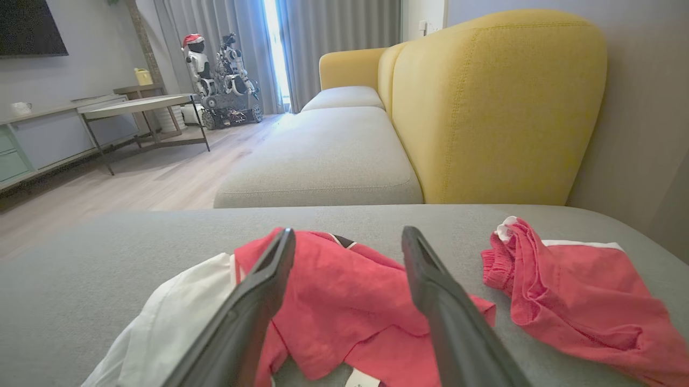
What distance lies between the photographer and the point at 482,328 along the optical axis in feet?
0.216

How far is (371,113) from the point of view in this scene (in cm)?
134.9

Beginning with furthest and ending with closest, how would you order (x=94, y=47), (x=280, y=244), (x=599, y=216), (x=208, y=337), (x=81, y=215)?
(x=94, y=47)
(x=81, y=215)
(x=599, y=216)
(x=280, y=244)
(x=208, y=337)

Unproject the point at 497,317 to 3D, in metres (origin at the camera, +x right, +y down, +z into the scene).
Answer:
(0.152, 0.103, 0.261)

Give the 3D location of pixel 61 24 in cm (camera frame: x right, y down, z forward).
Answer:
(-243.9, -164.2, 209.0)

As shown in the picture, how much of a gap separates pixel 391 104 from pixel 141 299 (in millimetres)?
1521

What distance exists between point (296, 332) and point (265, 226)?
0.847ft

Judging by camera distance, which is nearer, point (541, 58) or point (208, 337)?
point (208, 337)

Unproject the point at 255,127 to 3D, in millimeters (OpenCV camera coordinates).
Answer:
(-1020, -1005, 3028)

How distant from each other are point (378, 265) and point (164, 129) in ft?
11.670

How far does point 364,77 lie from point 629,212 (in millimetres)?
2592

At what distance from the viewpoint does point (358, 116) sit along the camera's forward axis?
4.165 feet

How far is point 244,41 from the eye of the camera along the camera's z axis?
10.841 feet

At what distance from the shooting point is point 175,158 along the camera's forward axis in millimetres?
2191

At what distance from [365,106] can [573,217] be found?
50.82 inches

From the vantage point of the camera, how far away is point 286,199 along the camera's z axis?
26.68 inches

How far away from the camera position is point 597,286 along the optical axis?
23.4 cm

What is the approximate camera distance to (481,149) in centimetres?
54.2

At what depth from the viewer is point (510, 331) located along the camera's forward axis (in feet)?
0.811

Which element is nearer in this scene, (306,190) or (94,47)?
(306,190)

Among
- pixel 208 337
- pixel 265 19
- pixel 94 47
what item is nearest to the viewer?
pixel 208 337

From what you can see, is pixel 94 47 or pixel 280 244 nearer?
pixel 280 244

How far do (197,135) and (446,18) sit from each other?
2675 mm
